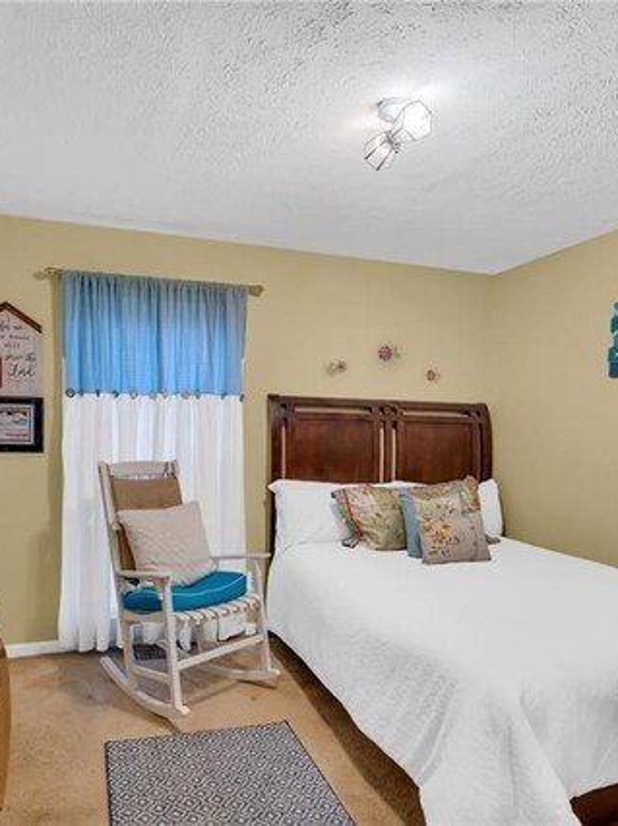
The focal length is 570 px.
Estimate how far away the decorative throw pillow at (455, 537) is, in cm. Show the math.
Endpoints: (420, 537), (487, 537)
Actual size ~ 34.4 cm
Apparent size = 487 - 420 = 67 px
Depth = focal length * actual size / apparent size = 570 * 34.4 / 67 = 292.7 cm
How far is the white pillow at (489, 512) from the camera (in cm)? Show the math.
Endpoints: (488, 479), (495, 538)
Actual size ~ 37.3 cm
Apparent size = sqrt((495 - 488)**2 + (538 - 479)**2) = 59 px
Depth = focal length * actual size / apparent size = 570 * 37.3 / 59 = 360.4 cm
